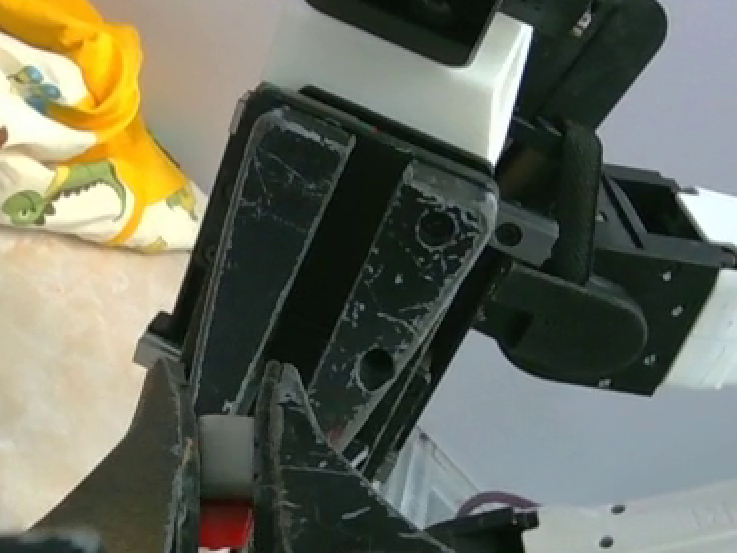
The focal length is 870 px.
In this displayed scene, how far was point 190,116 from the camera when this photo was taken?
2.282 feet

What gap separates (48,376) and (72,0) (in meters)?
0.295

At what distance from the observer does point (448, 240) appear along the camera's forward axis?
186mm

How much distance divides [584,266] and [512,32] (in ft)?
0.333

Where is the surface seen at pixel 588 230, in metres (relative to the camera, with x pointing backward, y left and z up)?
(-0.279, -0.066, 0.014)

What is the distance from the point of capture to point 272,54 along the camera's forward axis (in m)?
0.204

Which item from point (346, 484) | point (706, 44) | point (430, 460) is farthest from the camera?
point (430, 460)

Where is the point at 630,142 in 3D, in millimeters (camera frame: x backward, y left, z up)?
(-647, -181, 95)

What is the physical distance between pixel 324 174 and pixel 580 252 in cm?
11.9

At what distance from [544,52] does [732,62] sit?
0.419 metres

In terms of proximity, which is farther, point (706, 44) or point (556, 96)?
point (706, 44)

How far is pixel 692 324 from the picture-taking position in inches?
11.85

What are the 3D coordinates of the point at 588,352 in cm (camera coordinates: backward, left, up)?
(-29.1, -6.9, -2.4)

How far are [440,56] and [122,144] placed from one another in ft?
1.414

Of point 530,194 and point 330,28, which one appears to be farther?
point 530,194

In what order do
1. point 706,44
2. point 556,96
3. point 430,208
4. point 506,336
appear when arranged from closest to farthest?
point 430,208, point 556,96, point 506,336, point 706,44

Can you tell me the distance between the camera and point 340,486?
0.300ft

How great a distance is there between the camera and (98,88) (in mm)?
536

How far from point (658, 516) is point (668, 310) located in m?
0.159

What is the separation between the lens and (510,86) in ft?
0.674

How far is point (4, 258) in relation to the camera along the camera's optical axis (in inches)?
19.22

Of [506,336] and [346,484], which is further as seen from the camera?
[506,336]

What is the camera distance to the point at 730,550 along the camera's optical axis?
15.44 inches
